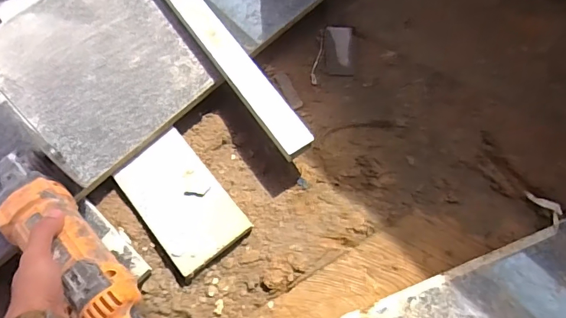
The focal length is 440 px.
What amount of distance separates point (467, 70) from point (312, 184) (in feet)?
0.965

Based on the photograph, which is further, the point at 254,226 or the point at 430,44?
the point at 430,44

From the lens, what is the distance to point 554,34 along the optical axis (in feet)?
2.296

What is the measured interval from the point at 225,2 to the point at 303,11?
116 millimetres

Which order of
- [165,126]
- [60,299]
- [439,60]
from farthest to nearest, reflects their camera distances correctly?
[439,60] > [165,126] > [60,299]

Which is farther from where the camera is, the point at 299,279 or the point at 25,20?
the point at 25,20

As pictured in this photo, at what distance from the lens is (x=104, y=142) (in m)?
0.574

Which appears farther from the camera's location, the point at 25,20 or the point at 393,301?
the point at 25,20

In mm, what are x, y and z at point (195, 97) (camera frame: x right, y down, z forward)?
(-118, -82, 599)

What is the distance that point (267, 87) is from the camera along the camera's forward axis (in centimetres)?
58.3

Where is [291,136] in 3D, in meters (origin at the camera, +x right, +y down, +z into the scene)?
(0.011, -0.028, 0.555)

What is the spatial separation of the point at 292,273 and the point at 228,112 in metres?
0.237

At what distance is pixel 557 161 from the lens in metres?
0.625

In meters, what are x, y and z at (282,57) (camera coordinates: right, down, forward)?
(-0.001, -0.155, 0.682)

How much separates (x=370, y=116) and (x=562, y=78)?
29.3 cm

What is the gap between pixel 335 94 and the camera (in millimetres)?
652

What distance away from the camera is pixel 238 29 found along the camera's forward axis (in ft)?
2.096

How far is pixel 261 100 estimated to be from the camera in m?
0.581

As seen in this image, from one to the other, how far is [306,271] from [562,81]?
0.471m

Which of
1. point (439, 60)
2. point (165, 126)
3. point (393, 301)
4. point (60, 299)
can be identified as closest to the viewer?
point (60, 299)

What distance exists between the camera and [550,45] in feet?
2.244

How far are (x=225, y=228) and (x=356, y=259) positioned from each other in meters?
0.169

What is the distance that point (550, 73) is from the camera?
0.660 meters
